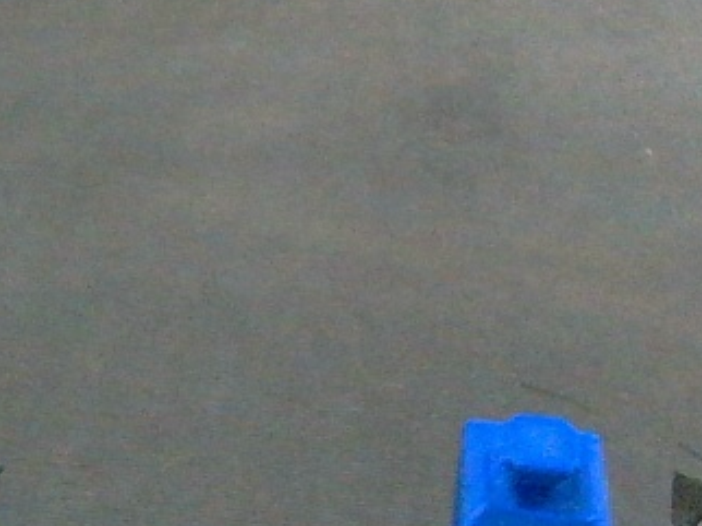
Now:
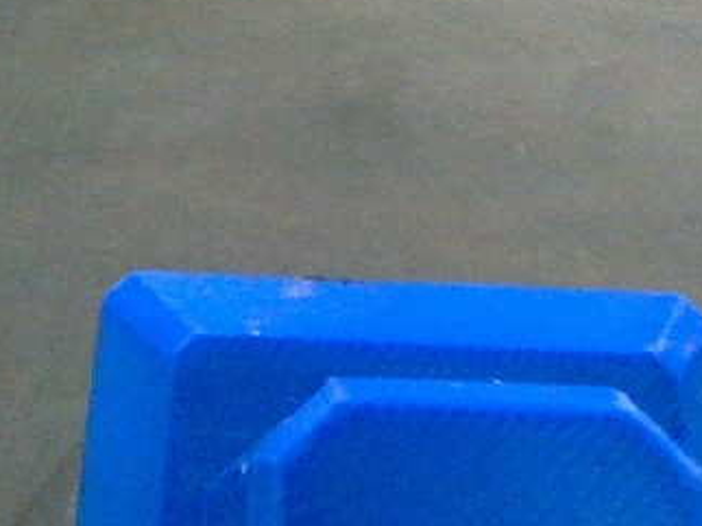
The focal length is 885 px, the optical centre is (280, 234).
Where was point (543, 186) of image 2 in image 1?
[674, 203]
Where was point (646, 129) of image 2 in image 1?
out of view
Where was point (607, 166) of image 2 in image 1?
out of view
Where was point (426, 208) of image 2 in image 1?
[531, 233]
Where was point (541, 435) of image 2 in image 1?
out of view
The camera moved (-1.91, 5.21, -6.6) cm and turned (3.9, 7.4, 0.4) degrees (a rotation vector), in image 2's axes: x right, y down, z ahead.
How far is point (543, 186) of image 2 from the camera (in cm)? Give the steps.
In image 1: (674, 203)
Lens distortion: small
Corrected for the turn = (674, 203) rotated by (-3.9, -7.4, -0.4) degrees = (544, 261)
Shift in y = 261 - 186 = 75 px
Pixels from centre = 261 - 234 = 27 px
Depth = (focal length · move down - pixels from centre · move ahead) / shift = (885 · 5.21 - 27 · (-6.6)) / 75 = (4610.85 - (-178.2)) / 75 = 4789.05 / 75 = 63.9 cm
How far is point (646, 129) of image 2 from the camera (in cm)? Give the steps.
In image 1: out of view, so can't triangulate
Depth by eye ≈ 73.8 cm
